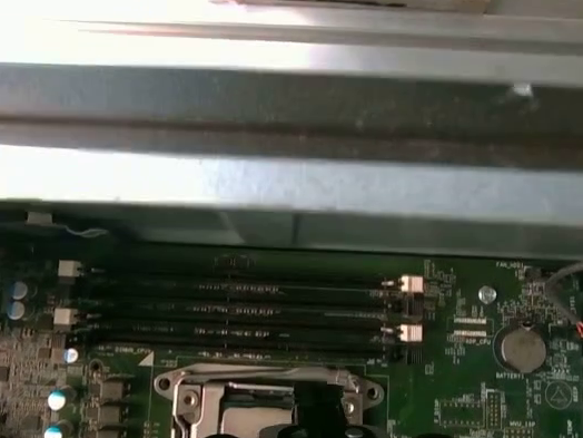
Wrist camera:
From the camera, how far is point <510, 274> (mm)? The range from the camera to point <510, 274> is 205 mm.
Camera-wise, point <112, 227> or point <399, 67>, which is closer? Between point <399, 67> and point <112, 227>, the nearer to the camera turns out to be point <112, 227>.
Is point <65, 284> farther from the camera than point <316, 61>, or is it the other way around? Between point <65, 284> and point <316, 61>, the more distant from the lens is point <316, 61>.
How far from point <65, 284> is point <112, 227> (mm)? Measured in 3D, the distance from point <112, 227> to point <65, 284> is 32 mm.
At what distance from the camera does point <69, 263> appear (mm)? The range from the camera to point <69, 263> is 185 mm.
